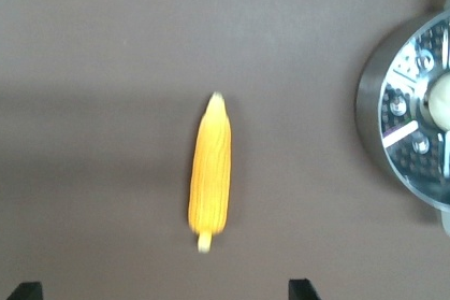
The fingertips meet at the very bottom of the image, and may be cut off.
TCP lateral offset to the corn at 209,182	0.03 meters to the right
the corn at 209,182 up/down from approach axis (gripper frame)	0.04 meters down
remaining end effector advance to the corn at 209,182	0.36 meters
